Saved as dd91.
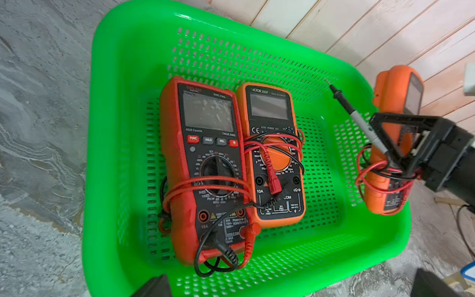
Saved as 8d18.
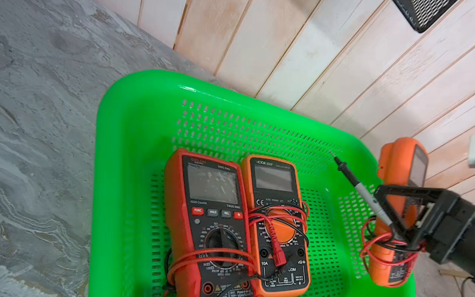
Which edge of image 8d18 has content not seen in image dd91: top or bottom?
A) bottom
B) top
B)
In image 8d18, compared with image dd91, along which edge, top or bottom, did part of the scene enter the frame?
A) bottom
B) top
B)
